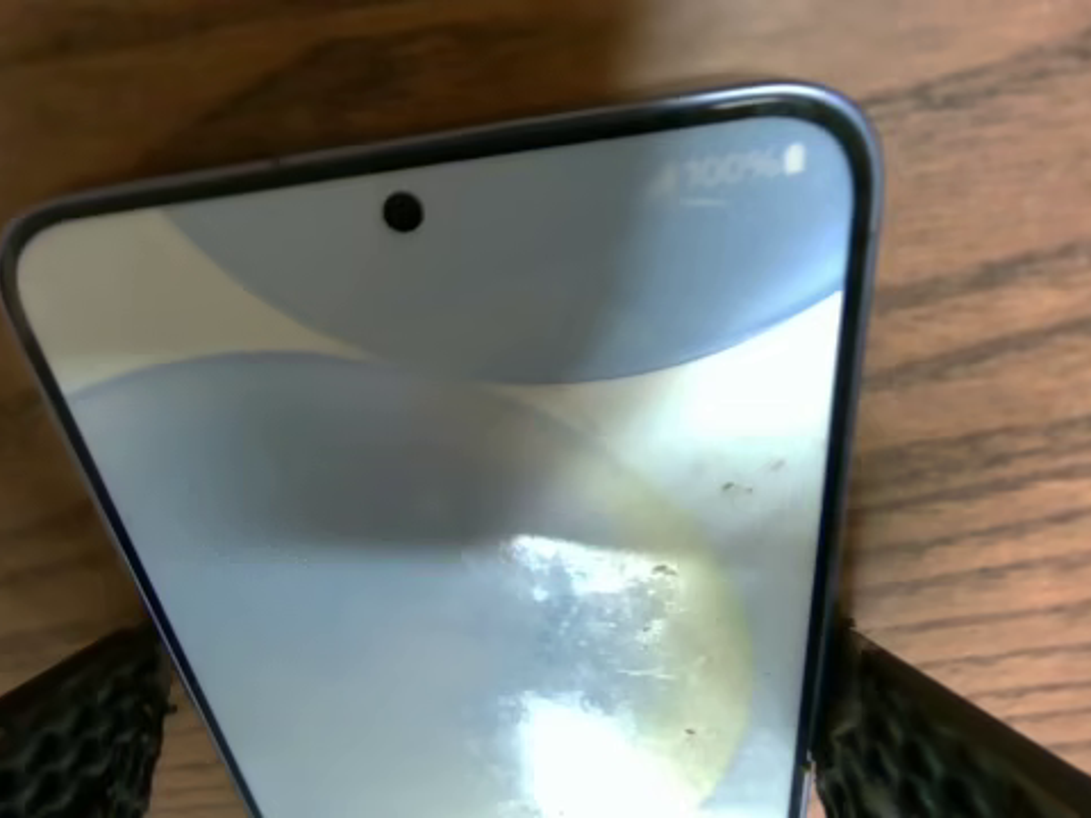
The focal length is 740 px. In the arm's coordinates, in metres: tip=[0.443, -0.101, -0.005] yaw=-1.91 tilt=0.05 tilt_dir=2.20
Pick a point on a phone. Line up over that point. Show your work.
Phone: pixel (448, 364)
Spot straight below the gripper: (455, 671)
Gap right in the image ≈ 0.000 m
Gap up in the image ≈ 0.046 m
Image right, in the arm's axes = (cos(yaw), sin(yaw)) = (cos(-1.91), sin(-1.91)) = (-0.333, -0.943)
Image up, in the arm's axes = (-sin(yaw), cos(yaw)) = (0.943, -0.333)
Move = gap right · image right + gap up · image up = 0.000 · (-0.333, -0.943) + 0.046 · (0.943, -0.333) = (0.043, -0.015) m
New position = tip + move = (0.443, -0.101) + (0.043, -0.015) = (0.486, -0.116) m
Distance to move = √(0.043² + (-0.015)²) = 0.046 m
Already lined up (within 0.02 m)? 0.046 ≥ 0.02, so no
